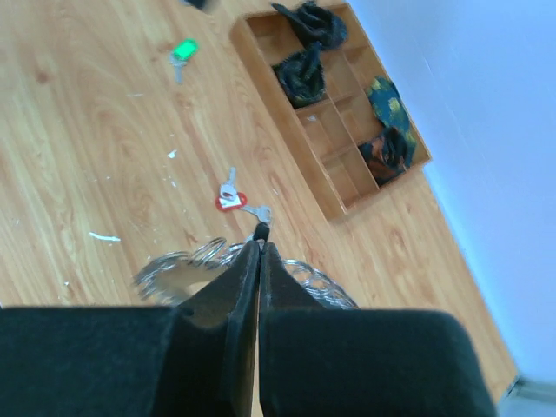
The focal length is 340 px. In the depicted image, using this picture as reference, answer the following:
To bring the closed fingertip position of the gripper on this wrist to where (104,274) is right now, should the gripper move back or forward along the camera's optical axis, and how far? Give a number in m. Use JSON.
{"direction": "forward", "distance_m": 0.231}

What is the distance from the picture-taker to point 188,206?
0.45m

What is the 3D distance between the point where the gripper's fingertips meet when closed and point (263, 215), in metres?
0.35

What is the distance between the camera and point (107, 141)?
417mm

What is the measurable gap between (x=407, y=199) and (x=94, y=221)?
1.766 ft

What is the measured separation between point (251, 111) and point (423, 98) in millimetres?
367

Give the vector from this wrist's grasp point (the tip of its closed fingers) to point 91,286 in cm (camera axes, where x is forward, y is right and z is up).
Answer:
(22.2, -19.7, -6.9)

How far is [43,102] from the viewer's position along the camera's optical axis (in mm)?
394

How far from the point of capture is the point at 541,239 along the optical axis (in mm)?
593

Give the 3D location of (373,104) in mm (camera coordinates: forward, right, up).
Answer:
(586, 171, 177)

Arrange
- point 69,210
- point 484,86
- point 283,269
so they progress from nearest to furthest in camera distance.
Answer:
point 283,269 → point 69,210 → point 484,86

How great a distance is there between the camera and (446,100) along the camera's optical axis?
2.095ft

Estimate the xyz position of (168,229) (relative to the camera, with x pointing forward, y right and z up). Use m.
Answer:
(0.426, -0.135, -0.029)

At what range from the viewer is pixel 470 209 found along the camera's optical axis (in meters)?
0.67

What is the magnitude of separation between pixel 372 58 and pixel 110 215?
54.4 cm

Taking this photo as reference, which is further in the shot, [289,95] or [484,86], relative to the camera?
[484,86]

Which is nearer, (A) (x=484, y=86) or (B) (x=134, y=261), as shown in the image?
(B) (x=134, y=261)

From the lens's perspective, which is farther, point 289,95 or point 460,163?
point 460,163

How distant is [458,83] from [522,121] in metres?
0.13

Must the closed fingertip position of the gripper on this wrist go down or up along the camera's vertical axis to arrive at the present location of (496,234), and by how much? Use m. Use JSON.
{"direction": "down", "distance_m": 0.036}

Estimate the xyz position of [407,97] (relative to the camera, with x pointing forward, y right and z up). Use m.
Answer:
(0.698, 0.273, 0.225)

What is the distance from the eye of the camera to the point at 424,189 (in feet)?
2.26

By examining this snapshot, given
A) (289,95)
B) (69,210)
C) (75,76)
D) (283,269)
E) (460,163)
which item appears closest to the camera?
(283,269)

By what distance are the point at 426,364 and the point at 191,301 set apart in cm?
6.4

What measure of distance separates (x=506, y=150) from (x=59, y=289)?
2.309ft

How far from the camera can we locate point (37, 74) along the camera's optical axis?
0.40 m

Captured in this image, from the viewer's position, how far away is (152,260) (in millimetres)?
408
